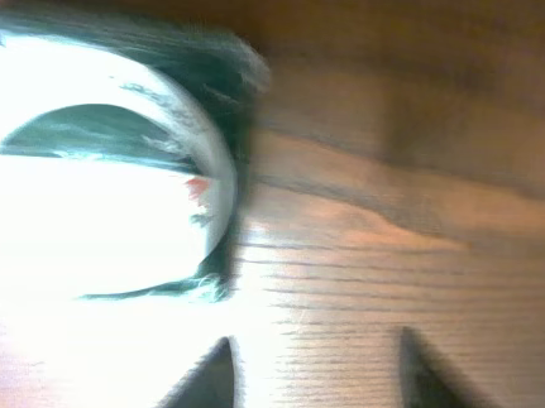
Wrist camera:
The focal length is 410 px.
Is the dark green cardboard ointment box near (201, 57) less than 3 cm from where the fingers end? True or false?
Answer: false
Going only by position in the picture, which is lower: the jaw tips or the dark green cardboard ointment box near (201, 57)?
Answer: the jaw tips
